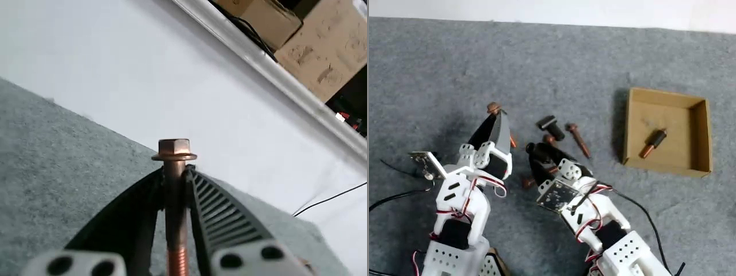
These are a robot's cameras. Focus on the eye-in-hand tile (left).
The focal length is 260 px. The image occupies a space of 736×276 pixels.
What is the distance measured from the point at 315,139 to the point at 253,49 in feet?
0.982

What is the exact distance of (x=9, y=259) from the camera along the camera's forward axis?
0.663 ft

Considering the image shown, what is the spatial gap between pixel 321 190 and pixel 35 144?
69.1cm

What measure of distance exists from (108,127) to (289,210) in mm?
541

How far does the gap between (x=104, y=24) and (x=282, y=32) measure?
10.76 inches

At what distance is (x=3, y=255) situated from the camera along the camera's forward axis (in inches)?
7.94

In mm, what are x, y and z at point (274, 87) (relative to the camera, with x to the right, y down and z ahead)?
(182, -100, 513)

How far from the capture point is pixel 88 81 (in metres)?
0.423

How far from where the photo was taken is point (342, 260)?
3.068 feet

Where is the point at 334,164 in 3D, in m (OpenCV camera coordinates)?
(0.391, 0.068, 0.669)

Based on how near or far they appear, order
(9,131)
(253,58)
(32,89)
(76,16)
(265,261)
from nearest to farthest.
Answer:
1. (265,261)
2. (9,131)
3. (76,16)
4. (32,89)
5. (253,58)

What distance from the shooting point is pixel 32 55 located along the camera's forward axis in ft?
1.270

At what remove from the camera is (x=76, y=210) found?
281 millimetres

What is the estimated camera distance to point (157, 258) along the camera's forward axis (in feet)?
0.973

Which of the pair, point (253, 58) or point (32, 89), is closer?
point (32, 89)

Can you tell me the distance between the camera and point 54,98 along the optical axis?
16.71 inches

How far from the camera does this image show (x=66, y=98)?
1.407ft

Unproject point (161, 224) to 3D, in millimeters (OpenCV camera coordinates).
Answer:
(-28, 117, 351)

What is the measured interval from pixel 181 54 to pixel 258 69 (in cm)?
14.3

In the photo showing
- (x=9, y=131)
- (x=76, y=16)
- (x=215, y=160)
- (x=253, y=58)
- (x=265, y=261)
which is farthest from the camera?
(x=215, y=160)

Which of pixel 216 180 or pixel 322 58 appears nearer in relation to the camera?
pixel 322 58

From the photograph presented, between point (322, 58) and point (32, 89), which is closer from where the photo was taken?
point (32, 89)

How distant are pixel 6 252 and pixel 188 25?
372mm
